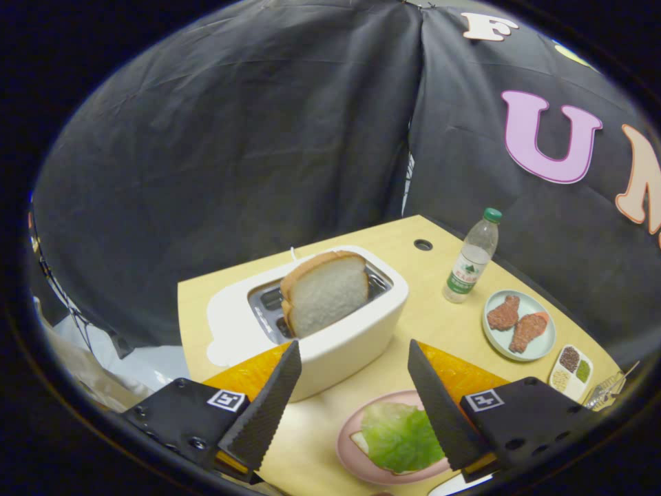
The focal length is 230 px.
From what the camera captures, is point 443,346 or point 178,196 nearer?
point 443,346

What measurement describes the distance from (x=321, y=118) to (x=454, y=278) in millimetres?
606

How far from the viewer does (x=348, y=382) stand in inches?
11.24

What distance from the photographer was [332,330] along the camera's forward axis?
185mm

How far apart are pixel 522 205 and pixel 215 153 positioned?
0.867 m

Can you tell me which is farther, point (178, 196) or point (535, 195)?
point (178, 196)

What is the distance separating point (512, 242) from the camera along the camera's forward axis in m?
0.509

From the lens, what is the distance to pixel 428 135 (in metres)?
0.633

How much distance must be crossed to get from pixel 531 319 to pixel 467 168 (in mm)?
532

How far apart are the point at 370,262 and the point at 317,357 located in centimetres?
14.3

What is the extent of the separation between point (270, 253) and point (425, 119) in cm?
76.7

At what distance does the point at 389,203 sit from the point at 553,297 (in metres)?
0.729

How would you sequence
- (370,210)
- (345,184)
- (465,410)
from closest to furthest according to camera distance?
1. (465,410)
2. (345,184)
3. (370,210)

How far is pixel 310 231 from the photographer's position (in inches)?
31.13

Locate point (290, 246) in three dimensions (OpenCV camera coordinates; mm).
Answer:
(-141, -8, 791)

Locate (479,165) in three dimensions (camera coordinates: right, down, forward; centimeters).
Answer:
(43.2, -29.3, 52.4)

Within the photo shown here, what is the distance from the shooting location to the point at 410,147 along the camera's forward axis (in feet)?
2.370

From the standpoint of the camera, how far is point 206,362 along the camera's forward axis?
292mm

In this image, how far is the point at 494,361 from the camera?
27.9 centimetres

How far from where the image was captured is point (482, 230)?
0.321m

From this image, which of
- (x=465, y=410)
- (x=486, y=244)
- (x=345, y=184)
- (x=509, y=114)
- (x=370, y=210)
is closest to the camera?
(x=465, y=410)

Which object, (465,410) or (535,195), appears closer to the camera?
(465,410)

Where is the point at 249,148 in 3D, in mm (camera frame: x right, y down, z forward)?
(-237, -318, 550)
